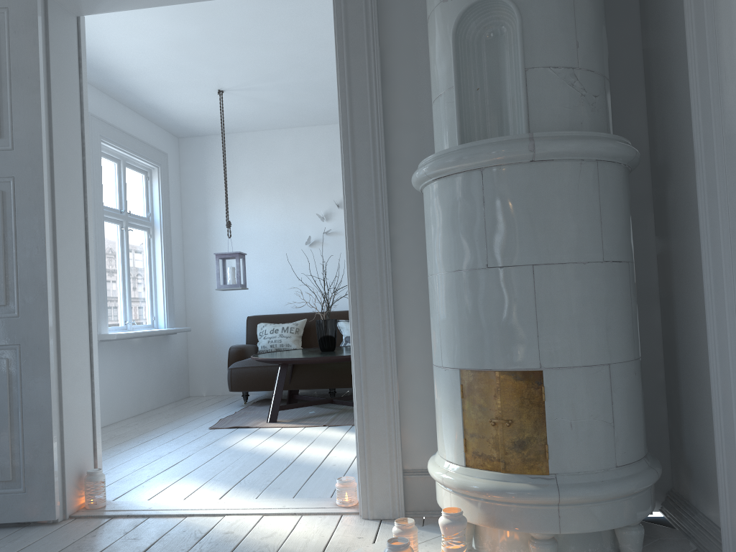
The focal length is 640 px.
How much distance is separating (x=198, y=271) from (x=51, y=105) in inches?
163

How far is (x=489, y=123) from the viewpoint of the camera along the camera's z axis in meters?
2.15

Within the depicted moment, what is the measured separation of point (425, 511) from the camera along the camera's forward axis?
256 cm

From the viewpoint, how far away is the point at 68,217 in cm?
290

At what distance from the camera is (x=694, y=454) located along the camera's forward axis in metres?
2.21

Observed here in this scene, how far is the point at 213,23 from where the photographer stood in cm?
429

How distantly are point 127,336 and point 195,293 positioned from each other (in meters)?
1.75

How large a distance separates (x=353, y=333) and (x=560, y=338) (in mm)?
925

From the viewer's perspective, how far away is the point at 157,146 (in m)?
6.44

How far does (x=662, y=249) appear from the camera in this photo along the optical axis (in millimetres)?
2417

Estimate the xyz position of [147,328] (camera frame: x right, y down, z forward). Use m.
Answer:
(-2.12, 0.39, 6.12)

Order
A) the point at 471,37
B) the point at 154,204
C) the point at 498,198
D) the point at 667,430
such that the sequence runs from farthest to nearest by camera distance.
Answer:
the point at 154,204 → the point at 667,430 → the point at 471,37 → the point at 498,198

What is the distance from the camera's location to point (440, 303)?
2.15 metres

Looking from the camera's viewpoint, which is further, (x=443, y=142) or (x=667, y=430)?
(x=667, y=430)

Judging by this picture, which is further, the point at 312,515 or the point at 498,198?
the point at 312,515

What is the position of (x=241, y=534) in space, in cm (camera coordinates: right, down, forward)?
(-49, 95, 245)

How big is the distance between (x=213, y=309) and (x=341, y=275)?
1.43m

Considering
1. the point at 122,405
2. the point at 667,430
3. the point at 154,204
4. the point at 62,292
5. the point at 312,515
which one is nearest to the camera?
the point at 667,430

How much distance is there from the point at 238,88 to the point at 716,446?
4787 millimetres

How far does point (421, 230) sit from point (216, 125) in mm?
4580

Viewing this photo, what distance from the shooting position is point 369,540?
2.31 m

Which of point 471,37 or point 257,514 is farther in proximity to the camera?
point 257,514

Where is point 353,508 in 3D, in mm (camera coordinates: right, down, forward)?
(-62, 924, 2668)
